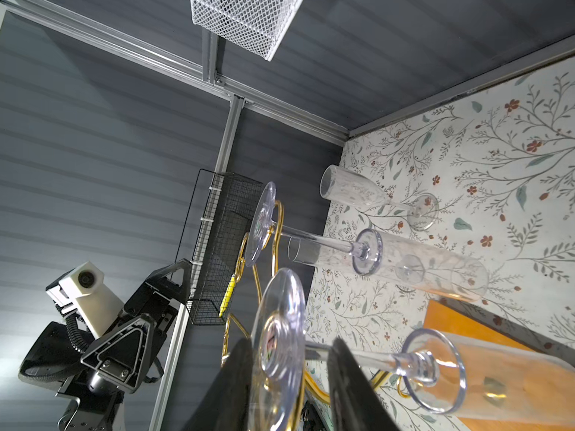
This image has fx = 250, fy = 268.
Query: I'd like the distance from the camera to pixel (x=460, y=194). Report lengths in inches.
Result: Around 16.2 in
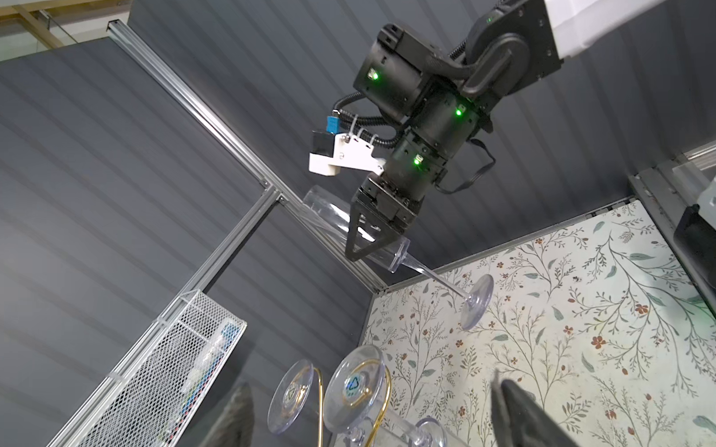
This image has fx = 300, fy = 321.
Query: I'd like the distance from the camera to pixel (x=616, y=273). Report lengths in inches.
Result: Around 19.1 in
